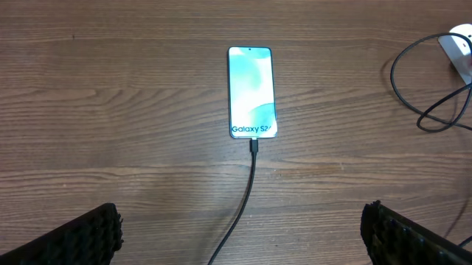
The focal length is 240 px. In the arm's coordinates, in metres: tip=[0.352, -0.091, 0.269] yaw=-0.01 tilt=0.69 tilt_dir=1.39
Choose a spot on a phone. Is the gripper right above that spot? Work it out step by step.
Phone: pixel (253, 115)
Spot straight below the gripper: (210, 195)
Gap right in the image: about 0.064 m
Gap up in the image: about 0.126 m
Image right, in the arm's axes = (cos(yaw), sin(yaw)) = (cos(-0.01), sin(-0.01)) = (1.000, -0.010)
Image up, in the arm's axes = (-sin(yaw), cos(yaw)) = (0.010, 1.000)
Move = gap right * image right + gap up * image up = 0.064 * (1.000, -0.010) + 0.126 * (0.010, 1.000) = (0.065, 0.125) m
Goal = tip + move = (0.352, -0.091) + (0.065, 0.125) = (0.417, 0.034) m
Distance to move = sqrt(0.065^2 + 0.125^2) = 0.141 m
Lined up (within 0.02 m)? 0.141 >= 0.02, so no
